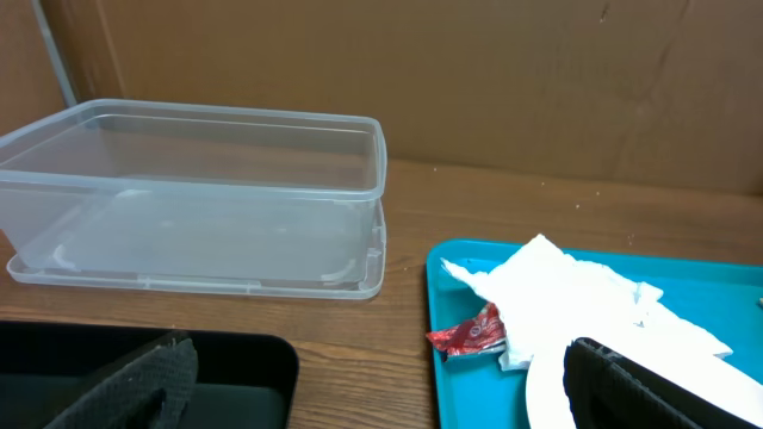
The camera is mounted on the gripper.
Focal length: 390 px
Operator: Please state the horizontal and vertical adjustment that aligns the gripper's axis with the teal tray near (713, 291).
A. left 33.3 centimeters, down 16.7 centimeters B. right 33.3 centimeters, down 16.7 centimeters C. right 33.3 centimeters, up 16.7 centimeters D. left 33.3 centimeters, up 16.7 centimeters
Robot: B. right 33.3 centimeters, down 16.7 centimeters
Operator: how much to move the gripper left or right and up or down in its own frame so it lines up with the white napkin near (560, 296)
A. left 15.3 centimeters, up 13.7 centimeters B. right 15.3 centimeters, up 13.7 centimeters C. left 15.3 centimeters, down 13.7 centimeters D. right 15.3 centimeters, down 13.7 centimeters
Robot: D. right 15.3 centimeters, down 13.7 centimeters
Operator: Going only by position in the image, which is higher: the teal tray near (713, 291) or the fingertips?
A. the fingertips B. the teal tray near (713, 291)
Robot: B. the teal tray near (713, 291)
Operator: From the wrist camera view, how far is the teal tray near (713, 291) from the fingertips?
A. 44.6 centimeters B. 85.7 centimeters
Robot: A. 44.6 centimeters
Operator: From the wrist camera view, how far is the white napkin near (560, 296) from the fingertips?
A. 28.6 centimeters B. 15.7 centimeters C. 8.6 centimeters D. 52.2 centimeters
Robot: A. 28.6 centimeters
